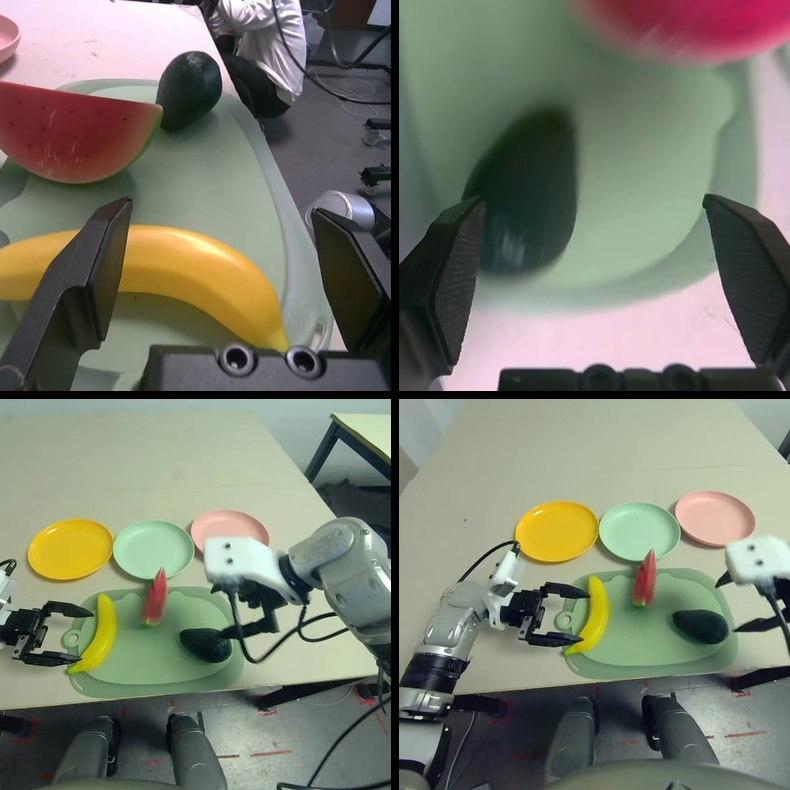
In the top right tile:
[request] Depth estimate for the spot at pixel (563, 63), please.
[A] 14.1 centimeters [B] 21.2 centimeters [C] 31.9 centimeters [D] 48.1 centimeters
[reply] B
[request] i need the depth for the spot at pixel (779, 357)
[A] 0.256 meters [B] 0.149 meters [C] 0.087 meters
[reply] C
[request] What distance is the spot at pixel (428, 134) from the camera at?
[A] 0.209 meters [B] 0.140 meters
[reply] A
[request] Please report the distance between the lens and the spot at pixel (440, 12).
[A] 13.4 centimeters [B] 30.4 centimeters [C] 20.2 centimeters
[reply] C
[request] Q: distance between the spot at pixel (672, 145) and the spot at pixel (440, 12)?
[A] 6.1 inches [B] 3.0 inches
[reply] A
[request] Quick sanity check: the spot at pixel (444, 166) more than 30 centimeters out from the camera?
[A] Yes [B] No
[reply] B
